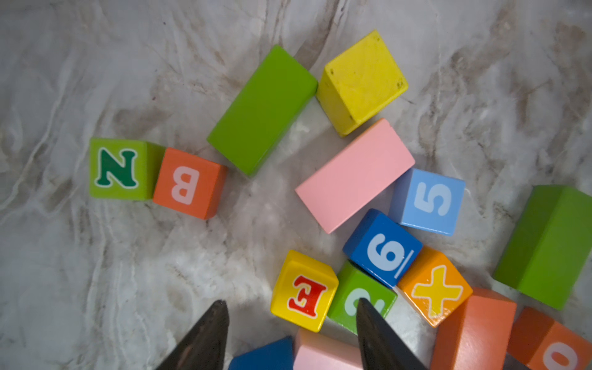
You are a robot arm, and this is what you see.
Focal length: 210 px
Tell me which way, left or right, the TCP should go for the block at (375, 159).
right

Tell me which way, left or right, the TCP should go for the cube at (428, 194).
right

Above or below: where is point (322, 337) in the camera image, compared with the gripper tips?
below

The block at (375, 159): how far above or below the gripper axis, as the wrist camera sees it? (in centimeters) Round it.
up by 5

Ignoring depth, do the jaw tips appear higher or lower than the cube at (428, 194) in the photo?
lower

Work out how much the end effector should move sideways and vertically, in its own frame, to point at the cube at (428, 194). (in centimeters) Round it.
right by 7 and up by 4

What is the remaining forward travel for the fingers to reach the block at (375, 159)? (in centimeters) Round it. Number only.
4

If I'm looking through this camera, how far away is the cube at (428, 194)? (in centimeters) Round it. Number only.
11

